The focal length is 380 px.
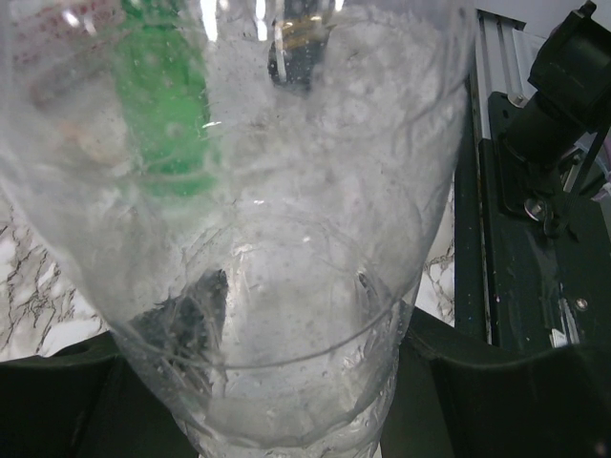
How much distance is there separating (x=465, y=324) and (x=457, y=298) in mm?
22

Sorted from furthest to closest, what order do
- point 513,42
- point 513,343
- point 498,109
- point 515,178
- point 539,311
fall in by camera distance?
1. point 513,42
2. point 498,109
3. point 515,178
4. point 539,311
5. point 513,343

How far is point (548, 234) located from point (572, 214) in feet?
0.169

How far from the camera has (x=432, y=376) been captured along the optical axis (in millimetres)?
62

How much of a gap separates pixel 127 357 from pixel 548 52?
39.7 centimetres

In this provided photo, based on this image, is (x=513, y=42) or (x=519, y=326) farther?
(x=513, y=42)

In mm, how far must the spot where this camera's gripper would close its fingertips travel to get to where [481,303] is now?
231

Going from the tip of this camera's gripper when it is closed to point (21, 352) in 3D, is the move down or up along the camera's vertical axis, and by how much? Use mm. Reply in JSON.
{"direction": "down", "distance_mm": 55}

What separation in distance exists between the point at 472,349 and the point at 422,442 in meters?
0.020

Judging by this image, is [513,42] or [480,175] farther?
[513,42]

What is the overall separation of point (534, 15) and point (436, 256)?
500 millimetres

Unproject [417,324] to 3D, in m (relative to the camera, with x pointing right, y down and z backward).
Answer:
(0.027, 0.022, -0.091)

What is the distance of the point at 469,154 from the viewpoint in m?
0.415

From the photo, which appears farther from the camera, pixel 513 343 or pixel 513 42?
pixel 513 42

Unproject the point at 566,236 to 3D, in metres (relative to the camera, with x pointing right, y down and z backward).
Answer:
(0.253, 0.003, -0.362)

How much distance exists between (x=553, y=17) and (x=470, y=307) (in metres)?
0.534

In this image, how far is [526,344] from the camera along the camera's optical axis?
295mm

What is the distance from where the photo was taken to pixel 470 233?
0.353 metres

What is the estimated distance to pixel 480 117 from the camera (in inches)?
17.86

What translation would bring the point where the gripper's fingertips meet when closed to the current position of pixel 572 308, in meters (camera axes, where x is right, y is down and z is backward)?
(0.232, 0.045, -0.167)

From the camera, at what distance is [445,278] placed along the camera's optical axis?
0.315m

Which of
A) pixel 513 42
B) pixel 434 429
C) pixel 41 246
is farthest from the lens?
pixel 513 42

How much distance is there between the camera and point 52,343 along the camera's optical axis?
9.24 inches

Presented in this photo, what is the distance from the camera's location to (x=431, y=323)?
0.092m

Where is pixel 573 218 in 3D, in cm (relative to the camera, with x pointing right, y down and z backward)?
(26.9, -1.6, -37.6)

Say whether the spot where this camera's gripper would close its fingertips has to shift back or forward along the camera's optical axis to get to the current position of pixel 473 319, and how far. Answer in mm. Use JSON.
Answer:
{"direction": "forward", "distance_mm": 157}

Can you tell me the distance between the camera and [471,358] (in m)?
0.067
